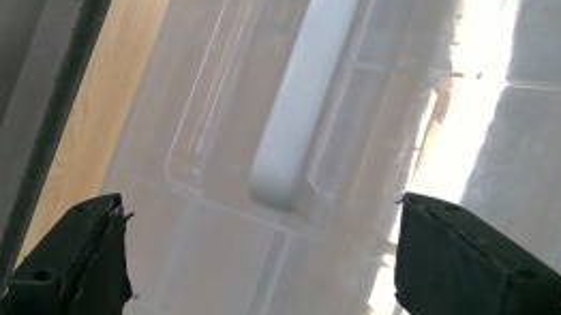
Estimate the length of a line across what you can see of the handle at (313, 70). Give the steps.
Real size ≈ 1.1 cm
Edges: (289, 63), (332, 77)
Apparent size = √((332 - 289)² + (77 - 63)²) = 45 px
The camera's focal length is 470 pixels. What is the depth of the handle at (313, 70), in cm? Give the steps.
Distance from the camera = focal length · real size / apparent size = 470 · 1.1 / 45 = 11.5 cm
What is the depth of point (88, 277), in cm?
7.9
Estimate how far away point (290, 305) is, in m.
0.310
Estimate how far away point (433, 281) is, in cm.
9.0
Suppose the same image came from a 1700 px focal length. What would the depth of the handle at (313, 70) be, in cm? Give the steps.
Distance from the camera = focal length · real size / apparent size = 1700 · 1.1 / 45 = 41.6 cm
